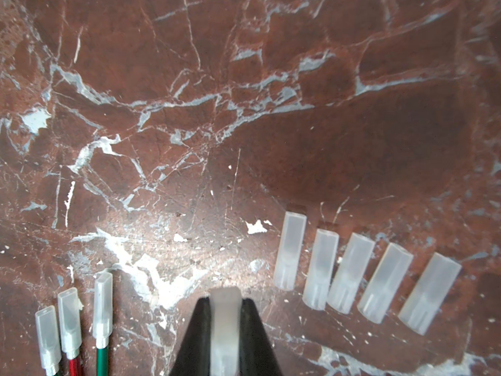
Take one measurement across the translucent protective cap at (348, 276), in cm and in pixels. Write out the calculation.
Real span ≈ 4.1 cm
Edge pixels: (336, 309), (364, 236)
Span in the image = √((364 - 336)² + (309 - 236)²) = 78 px
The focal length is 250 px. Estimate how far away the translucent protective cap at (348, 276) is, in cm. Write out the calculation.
Depth = focal length · real span / span in the image = 250 · 4.1 / 78 = 13.1 cm
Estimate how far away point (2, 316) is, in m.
0.194
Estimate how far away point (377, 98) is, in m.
0.129
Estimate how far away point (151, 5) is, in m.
0.140
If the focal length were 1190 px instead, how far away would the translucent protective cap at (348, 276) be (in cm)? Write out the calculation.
Depth = focal length · real span / span in the image = 1190 · 4.1 / 78 = 62.6 cm
